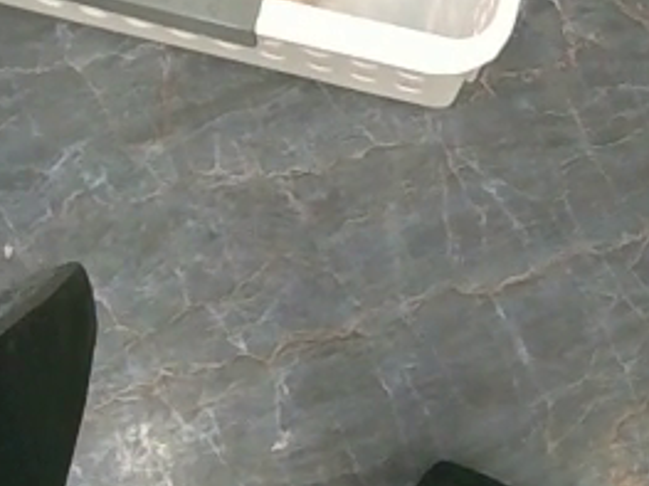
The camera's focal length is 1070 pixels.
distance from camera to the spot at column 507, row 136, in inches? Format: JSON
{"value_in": 13.8}
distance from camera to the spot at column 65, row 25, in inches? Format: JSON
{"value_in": 14.3}
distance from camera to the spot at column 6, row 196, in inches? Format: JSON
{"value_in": 13.9}
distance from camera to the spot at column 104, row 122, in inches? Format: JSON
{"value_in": 14.1}
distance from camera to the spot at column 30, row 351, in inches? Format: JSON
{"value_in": 5.1}
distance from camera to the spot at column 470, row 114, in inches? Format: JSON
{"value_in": 13.9}
